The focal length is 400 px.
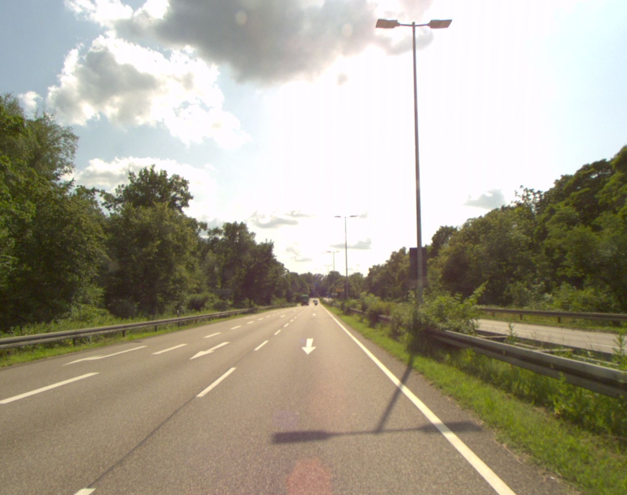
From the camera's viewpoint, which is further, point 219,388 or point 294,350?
point 294,350

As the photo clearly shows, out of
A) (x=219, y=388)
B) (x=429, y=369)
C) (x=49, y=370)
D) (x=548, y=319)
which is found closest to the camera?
(x=219, y=388)

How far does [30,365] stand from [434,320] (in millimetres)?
12042

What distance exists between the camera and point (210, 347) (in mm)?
15109

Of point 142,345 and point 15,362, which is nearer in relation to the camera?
point 15,362

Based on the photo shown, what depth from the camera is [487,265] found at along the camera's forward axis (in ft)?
149

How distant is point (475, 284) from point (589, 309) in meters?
18.9

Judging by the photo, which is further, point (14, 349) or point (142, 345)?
point (142, 345)

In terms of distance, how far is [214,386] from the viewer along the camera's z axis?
7.98 metres

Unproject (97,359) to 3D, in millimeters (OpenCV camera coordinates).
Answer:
(-7225, 3780, 13069)

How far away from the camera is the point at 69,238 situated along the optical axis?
20.5 metres

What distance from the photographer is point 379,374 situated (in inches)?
332

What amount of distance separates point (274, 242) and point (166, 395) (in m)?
57.8

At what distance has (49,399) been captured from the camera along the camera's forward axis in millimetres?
7377

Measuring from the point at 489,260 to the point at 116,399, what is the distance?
1815 inches

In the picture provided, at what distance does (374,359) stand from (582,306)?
20.7m

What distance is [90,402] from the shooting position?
6934mm

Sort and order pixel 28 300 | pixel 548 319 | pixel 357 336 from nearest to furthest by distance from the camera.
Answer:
pixel 357 336, pixel 28 300, pixel 548 319

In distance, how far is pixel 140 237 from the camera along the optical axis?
30.9 meters

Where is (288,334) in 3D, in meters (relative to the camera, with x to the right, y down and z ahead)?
(-1.23, 4.39, 19.76)

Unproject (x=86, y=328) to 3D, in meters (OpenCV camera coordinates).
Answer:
(-9.88, 3.58, 17.20)

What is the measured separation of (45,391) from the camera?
317 inches

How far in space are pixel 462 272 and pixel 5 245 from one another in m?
40.3
